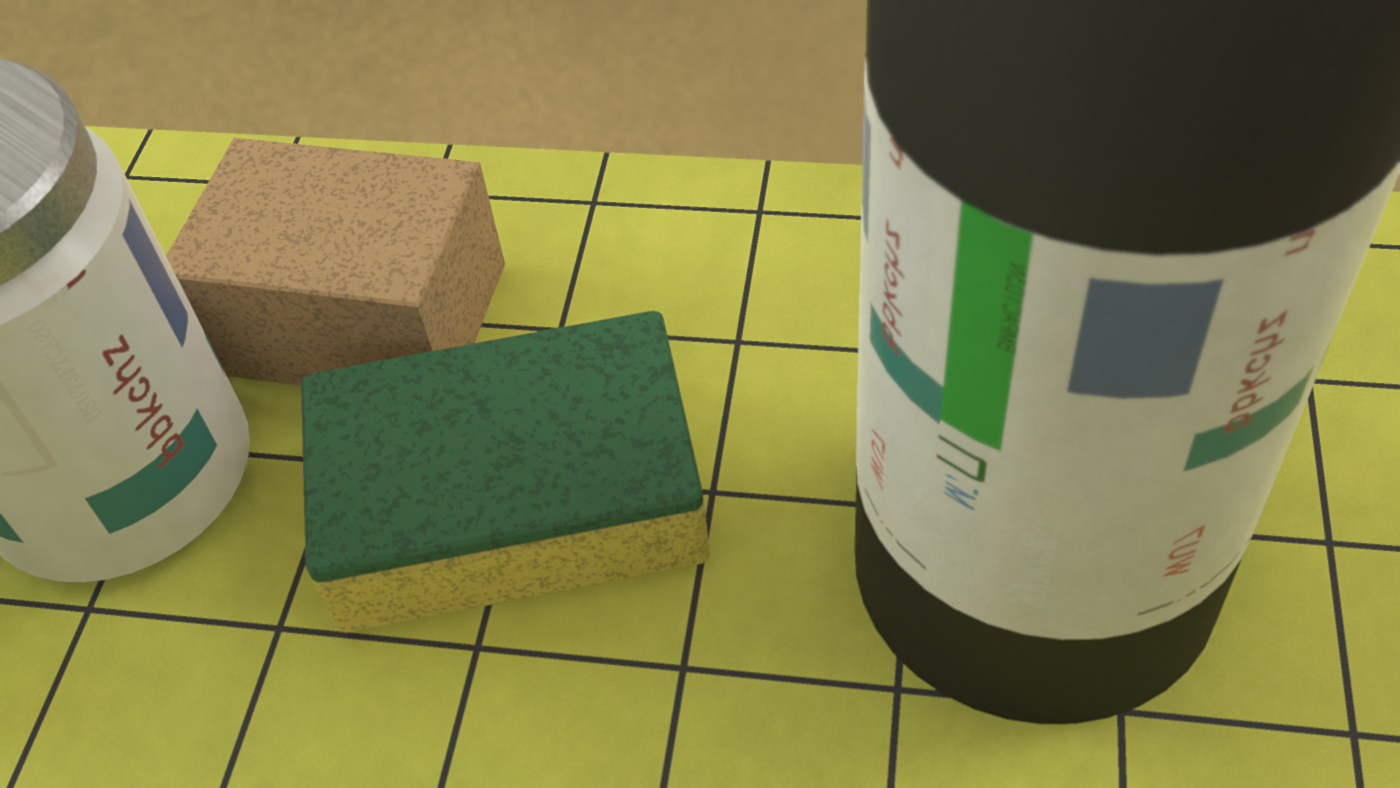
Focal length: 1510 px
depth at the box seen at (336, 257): 39.0 cm
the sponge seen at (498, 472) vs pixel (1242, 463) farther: The sponge seen at (498, 472)
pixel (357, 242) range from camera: 39.3 cm
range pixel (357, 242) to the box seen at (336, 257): 0.7 cm
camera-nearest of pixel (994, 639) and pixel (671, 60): Pixel (994, 639)
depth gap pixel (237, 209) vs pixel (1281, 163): 19.6 cm
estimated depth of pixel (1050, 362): 24.5 cm
